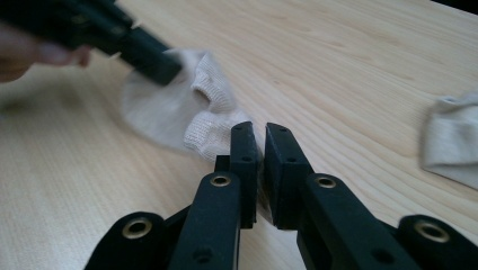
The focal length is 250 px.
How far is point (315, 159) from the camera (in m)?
0.186
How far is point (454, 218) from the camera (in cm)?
15.8
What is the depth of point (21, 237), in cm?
14.5
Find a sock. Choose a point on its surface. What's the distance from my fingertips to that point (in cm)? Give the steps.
Where the fingertips would meet: at (257, 149), depth ≈ 11.2 cm
Sock: at (186, 113), depth ≈ 17.6 cm
Forward = object depth − fingertip depth = 17.6 − 11.2 = 6.4 cm
Right of the fingertips ≈ -4.6 cm
Down from the fingertips ≈ -2.2 cm
Total distance = √(forward² + right² + down²) = √(6.4² + (-4.6)² + (-2.2)²) = 8.2 cm
